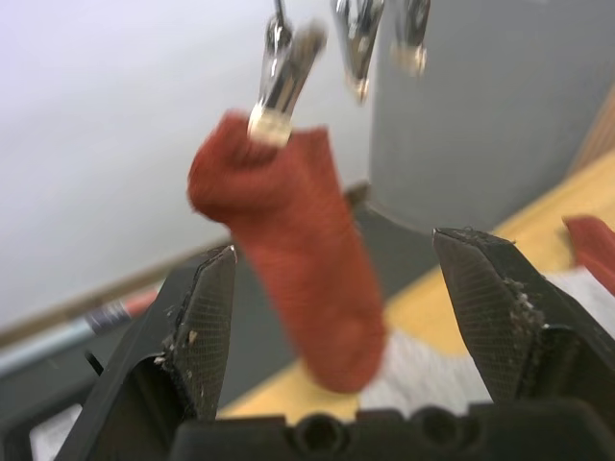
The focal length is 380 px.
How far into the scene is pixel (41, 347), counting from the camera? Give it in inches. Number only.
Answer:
35.8
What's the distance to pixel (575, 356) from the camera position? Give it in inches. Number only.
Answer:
2.4
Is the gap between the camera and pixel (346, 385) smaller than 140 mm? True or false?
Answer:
False.
